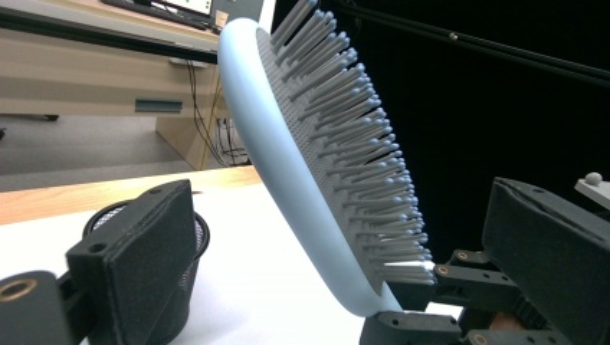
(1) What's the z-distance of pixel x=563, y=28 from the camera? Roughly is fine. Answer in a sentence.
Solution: Looking through the camera, pixel x=563, y=28 is about 35 inches away.
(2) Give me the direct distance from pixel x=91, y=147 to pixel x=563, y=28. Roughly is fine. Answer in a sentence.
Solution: Pixel x=91, y=147 and pixel x=563, y=28 sit about 80 inches from each other.
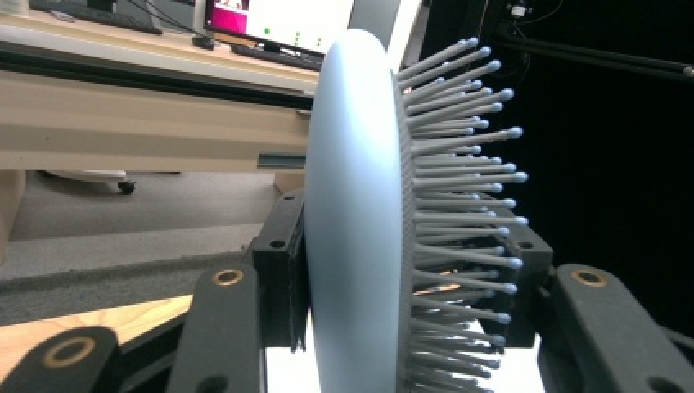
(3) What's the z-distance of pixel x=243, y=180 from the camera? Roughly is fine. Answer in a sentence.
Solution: Looking through the camera, pixel x=243, y=180 is about 81 inches away.
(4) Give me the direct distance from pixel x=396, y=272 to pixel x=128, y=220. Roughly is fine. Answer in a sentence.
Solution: Pixel x=396, y=272 and pixel x=128, y=220 sit about 66 inches from each other.
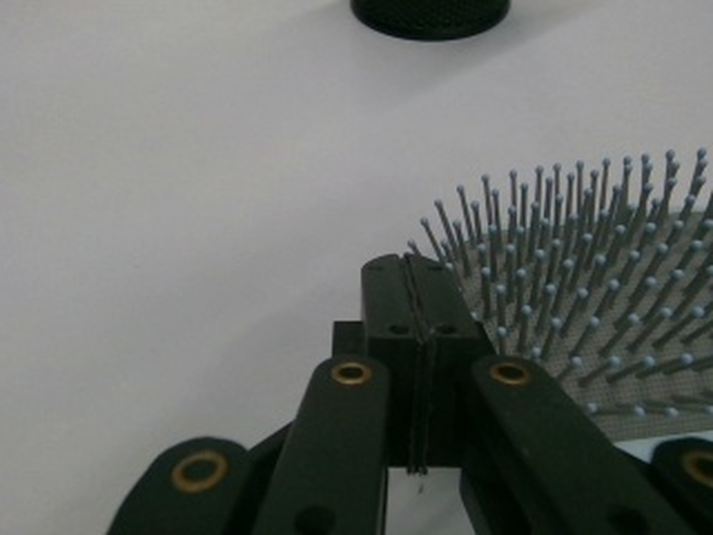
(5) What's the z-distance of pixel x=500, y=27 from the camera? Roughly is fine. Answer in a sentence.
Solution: Looking through the camera, pixel x=500, y=27 is about 9 inches away.
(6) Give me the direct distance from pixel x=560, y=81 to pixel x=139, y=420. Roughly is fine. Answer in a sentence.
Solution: Pixel x=560, y=81 and pixel x=139, y=420 sit about 8 inches from each other.
